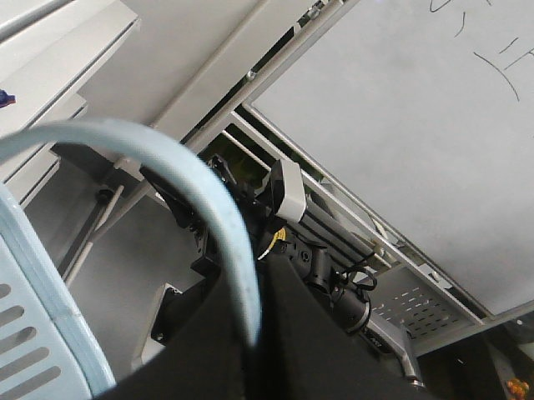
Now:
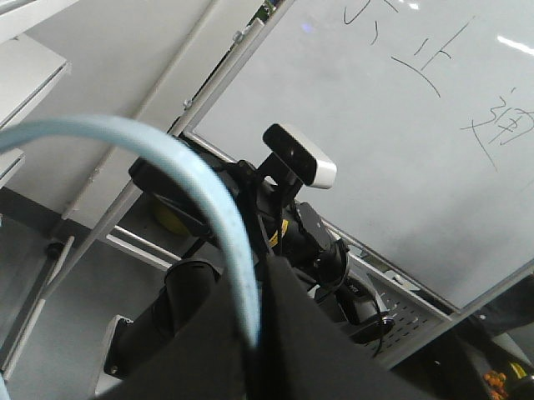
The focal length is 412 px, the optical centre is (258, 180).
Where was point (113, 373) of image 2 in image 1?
[159, 340]
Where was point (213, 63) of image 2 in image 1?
[280, 33]
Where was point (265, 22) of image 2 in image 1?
[345, 1]
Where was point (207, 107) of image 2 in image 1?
[270, 81]
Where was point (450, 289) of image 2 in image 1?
[487, 294]
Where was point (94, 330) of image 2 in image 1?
[134, 276]
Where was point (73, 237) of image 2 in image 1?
[122, 186]
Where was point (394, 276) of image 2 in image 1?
[431, 272]
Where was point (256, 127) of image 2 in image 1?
[316, 109]
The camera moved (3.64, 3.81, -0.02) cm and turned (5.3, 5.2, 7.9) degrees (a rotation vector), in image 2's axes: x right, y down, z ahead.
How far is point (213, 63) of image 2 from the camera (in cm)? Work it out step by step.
Match in image 1: (280, 33)
Lens distortion: small
Corrected for the turn = (280, 33) rotated by (-5.3, -5.2, -7.9) degrees = (225, 75)
Shift in x = 225 - 213 = 12 px
Pixels from centre = 225 - 258 = -33 px
Depth = (focal length * move right - pixels from centre * move ahead) / shift = (412 * 3.64 - (-33) * (-0.02)) / 12 = (1499.68 - 0.66) / 12 = 1499.02 / 12 = 124.9 cm
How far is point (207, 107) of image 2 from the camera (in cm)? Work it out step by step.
Match in image 1: (270, 81)
Lens distortion: small
Corrected for the turn = (270, 81) rotated by (-5.3, -5.2, -7.9) degrees = (222, 122)
Shift in x = 222 - 207 = 15 px
Pixels from centre = 222 - 258 = -36 px
Depth = (focal length * move right - pixels from centre * move ahead) / shift = (412 * 3.64 - (-36) * (-0.02)) / 15 = (1499.68 - 0.72) / 15 = 1498.96 / 15 = 99.9 cm
